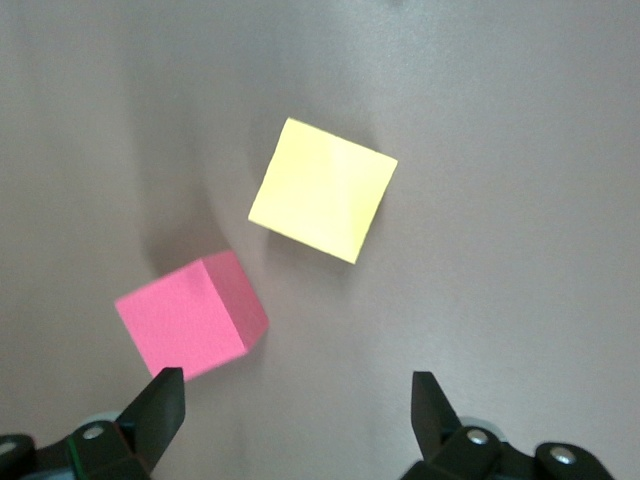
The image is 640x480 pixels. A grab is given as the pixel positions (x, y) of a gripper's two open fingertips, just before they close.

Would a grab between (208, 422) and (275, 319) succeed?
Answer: No

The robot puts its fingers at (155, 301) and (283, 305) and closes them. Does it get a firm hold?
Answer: No

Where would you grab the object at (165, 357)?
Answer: [[183, 254], [227, 363]]

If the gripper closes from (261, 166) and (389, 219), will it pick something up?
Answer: Yes

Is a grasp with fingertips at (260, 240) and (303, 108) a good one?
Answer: Yes

